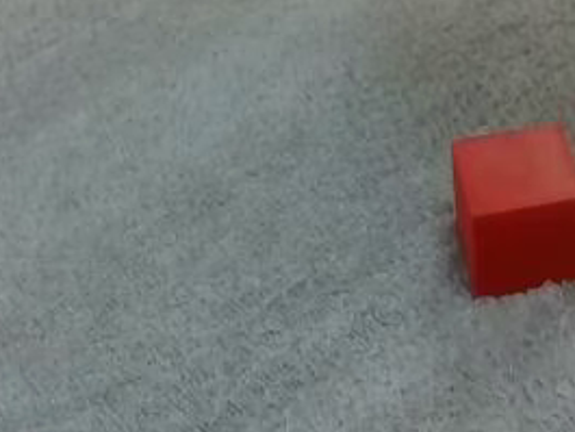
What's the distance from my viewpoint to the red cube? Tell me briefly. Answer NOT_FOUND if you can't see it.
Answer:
Along the camera's viewing axis, the red cube is 28.7 centimeters out.
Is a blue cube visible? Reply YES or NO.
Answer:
NO.
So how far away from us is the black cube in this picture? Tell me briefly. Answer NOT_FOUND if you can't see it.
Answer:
NOT_FOUND
